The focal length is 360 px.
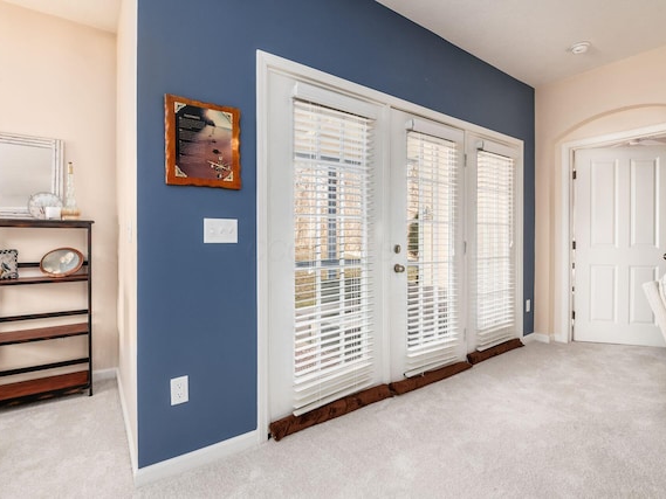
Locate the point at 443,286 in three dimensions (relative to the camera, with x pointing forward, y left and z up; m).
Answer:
(2.91, -0.88, -0.30)

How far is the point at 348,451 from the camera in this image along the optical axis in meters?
1.84

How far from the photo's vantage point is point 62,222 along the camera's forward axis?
2.31 meters

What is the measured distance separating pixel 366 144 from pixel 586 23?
2.02 metres

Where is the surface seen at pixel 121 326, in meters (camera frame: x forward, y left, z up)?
(2.49, 1.51, -0.55)

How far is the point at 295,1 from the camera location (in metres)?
2.05

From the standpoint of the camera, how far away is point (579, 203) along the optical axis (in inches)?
154

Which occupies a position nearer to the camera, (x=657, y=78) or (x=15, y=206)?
(x=15, y=206)

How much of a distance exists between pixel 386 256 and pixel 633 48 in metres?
2.92

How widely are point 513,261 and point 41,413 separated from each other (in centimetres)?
409

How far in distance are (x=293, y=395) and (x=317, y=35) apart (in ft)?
7.02

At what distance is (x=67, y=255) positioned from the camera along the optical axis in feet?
8.35

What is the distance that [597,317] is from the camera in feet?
12.8

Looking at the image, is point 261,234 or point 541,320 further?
point 541,320

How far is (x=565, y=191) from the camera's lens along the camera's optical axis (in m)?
3.88

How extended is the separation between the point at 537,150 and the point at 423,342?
266 centimetres

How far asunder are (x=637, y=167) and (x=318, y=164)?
3.56 meters

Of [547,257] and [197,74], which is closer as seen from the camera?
[197,74]

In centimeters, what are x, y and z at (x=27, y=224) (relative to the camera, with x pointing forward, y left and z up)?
(223, 197, 16)

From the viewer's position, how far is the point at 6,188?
236 centimetres

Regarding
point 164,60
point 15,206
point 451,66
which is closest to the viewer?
point 164,60

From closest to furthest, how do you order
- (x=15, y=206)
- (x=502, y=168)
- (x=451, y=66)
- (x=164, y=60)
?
(x=164, y=60), (x=15, y=206), (x=451, y=66), (x=502, y=168)

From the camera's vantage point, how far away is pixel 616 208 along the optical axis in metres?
3.80
